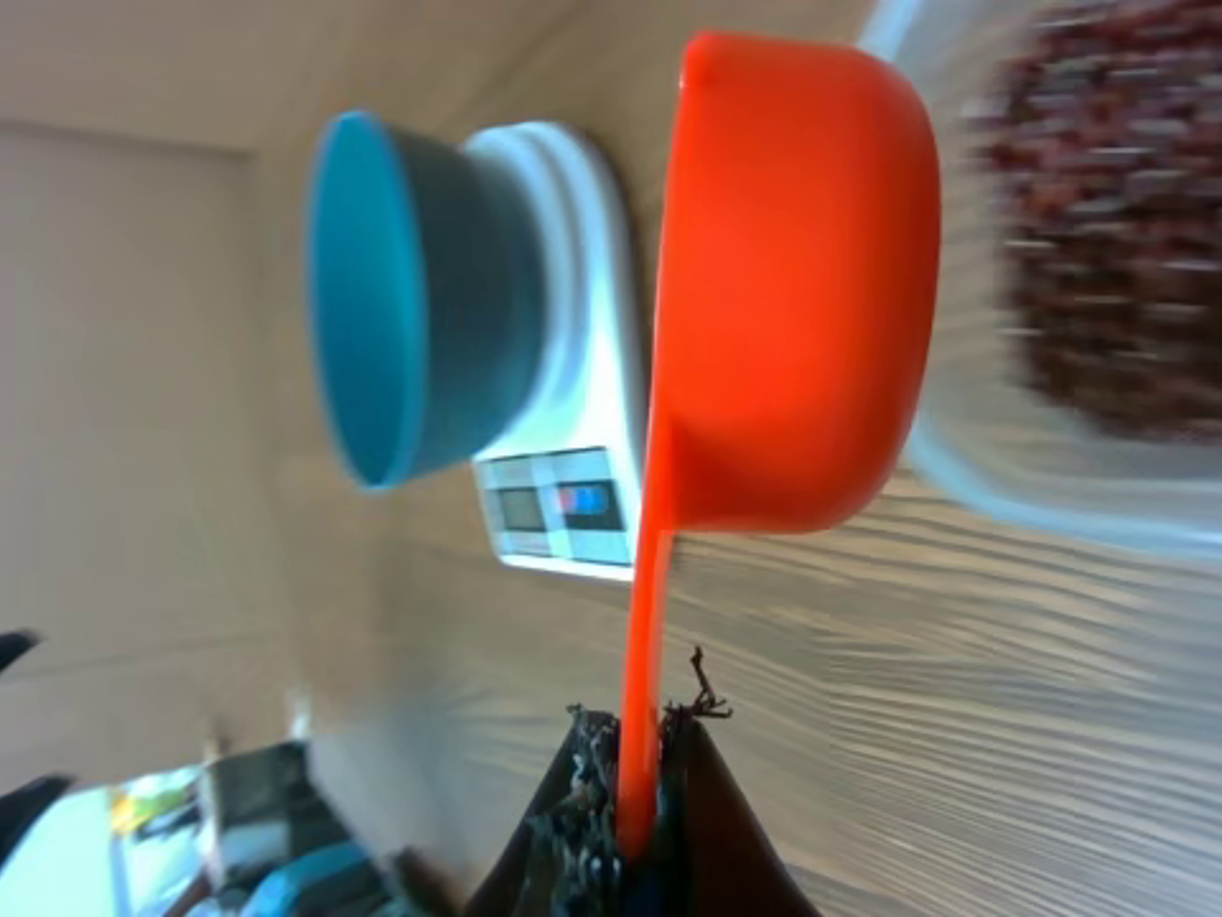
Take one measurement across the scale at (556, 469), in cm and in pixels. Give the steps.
Physical span ≈ 21.6 cm
Edges: (548, 122), (563, 570)
Span in pixels = √((563 - 548)² + (570 - 122)²) = 448 px
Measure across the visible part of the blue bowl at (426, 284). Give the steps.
Physical span ≈ 13.5 cm
Edges: (417, 137), (436, 470)
Span in pixels = √((436 - 417)² + (470 - 137)²) = 334 px
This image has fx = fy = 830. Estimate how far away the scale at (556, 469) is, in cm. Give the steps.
Depth = focal length · physical span / span in pixels = 830 · 21.6 / 448 = 40.0 cm
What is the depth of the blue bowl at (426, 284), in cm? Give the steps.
Depth = focal length · physical span / span in pixels = 830 · 13.5 / 334 = 33.5 cm
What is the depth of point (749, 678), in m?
0.334
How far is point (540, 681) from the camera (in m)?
0.493
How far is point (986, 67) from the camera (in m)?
0.168
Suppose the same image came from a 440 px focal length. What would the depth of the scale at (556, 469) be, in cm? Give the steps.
Depth = focal length · physical span / span in pixels = 440 · 21.6 / 448 = 21.2 cm
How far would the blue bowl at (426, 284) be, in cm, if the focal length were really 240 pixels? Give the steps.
Depth = focal length · physical span / span in pixels = 240 · 13.5 / 334 = 9.7 cm
